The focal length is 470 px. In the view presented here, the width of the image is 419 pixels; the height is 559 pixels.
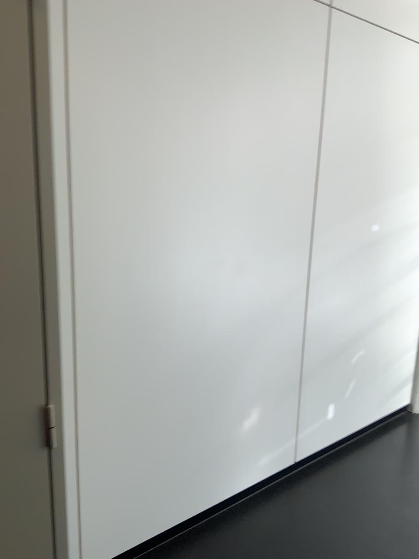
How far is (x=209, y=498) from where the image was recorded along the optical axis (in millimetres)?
1995

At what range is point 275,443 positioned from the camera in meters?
2.22

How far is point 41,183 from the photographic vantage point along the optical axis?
2.67 ft

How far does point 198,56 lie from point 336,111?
0.78 m

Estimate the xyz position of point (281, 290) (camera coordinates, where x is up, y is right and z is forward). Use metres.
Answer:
(-0.06, 0.31, 2.05)

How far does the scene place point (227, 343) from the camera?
1885 millimetres

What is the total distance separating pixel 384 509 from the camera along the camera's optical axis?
82.7 inches

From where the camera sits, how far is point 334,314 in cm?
233

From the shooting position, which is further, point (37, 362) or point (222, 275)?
point (222, 275)

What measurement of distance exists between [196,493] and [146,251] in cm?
107

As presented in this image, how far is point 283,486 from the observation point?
2238mm

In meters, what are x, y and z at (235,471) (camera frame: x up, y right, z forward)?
(-0.86, 0.11, 2.07)

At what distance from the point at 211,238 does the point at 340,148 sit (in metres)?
0.83

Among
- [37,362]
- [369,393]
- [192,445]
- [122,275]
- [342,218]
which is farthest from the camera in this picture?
[369,393]

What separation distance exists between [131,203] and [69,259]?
0.27 m

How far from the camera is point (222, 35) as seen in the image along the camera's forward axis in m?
1.60

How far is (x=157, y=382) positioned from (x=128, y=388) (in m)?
0.12

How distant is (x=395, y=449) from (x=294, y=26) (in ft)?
7.21

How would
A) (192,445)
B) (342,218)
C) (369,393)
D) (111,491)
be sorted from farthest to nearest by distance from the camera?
(369,393) > (342,218) > (192,445) > (111,491)

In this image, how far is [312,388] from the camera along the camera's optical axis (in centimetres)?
234

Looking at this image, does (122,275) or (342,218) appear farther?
(342,218)

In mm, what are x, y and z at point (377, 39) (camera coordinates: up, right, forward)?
(1100, 771, 2148)

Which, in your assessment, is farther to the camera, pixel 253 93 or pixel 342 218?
pixel 342 218
